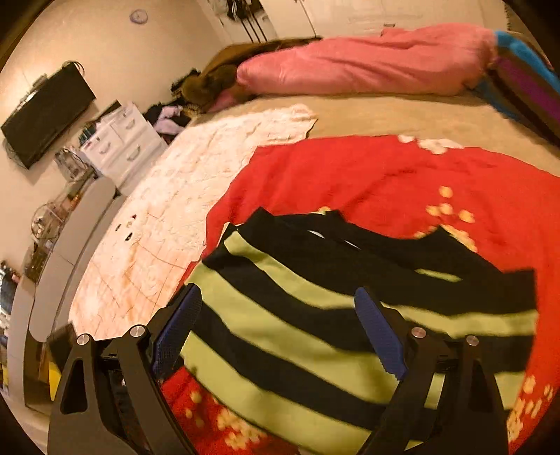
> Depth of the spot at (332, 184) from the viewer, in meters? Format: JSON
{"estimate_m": 0.304}
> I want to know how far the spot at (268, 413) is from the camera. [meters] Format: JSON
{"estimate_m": 0.151}
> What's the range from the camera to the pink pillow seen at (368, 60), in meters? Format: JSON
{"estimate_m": 0.412}
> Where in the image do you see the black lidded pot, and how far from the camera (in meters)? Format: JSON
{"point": null, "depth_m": null}
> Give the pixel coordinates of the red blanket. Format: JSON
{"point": [368, 182]}
